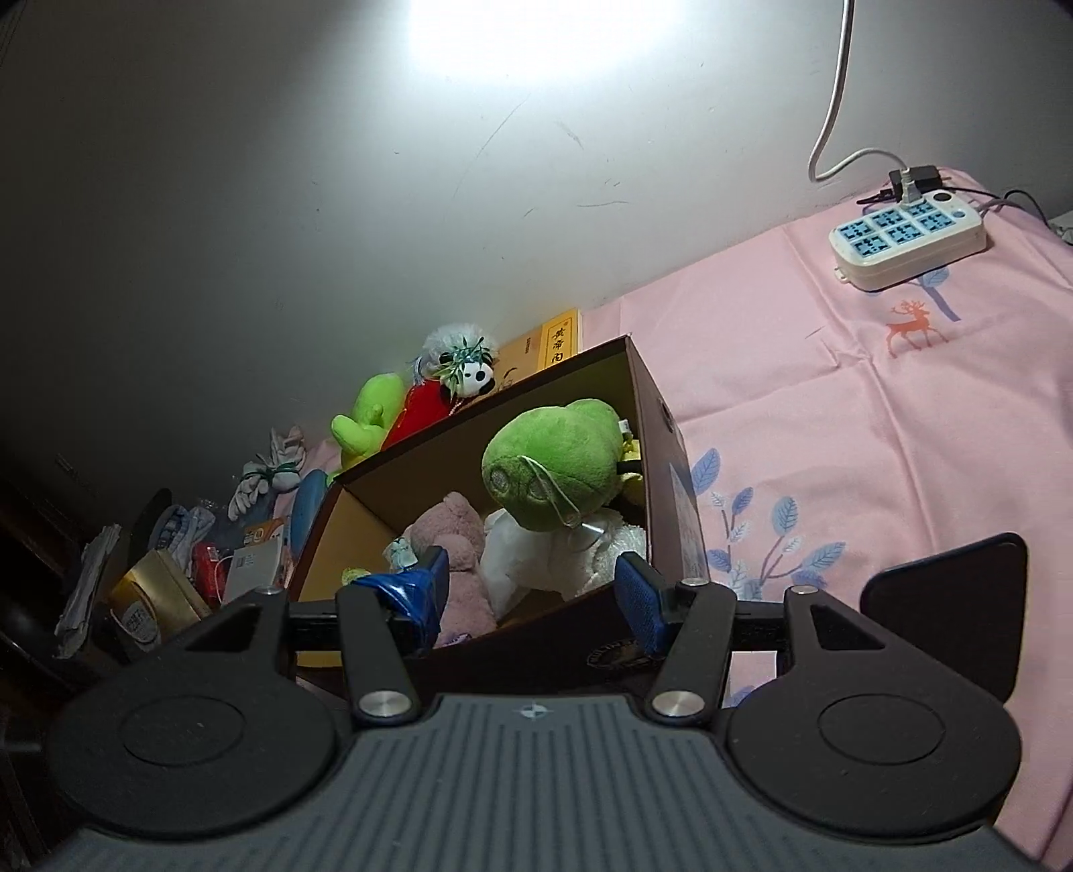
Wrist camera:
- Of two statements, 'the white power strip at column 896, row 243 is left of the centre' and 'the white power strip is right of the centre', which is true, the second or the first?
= the second
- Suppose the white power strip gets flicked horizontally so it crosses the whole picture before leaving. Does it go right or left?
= left
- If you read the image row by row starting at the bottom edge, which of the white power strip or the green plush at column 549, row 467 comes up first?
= the green plush
